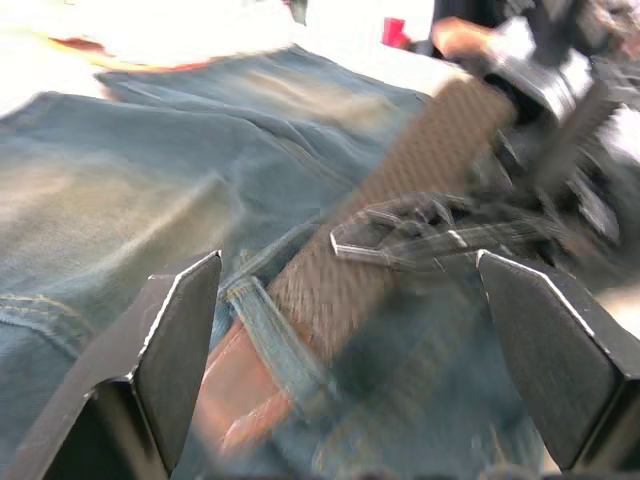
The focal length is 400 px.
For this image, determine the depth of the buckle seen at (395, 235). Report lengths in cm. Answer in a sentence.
The buckle seen at (395, 235) has a depth from the camera of 12.7 centimetres.
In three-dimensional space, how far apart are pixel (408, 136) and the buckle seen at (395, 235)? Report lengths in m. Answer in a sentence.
Between pixel (408, 136) and the buckle seen at (395, 235), the distance is 0.042 metres.
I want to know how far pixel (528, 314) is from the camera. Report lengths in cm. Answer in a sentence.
Looking through the camera, pixel (528, 314) is about 8.1 centimetres away.
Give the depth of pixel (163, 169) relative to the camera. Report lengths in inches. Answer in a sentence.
Along the camera's viewing axis, pixel (163, 169) is 10.1 inches out.
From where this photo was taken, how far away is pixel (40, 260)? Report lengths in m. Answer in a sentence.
Seen from the camera, pixel (40, 260) lies at a depth of 0.189 metres.
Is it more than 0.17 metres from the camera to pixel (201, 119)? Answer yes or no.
yes
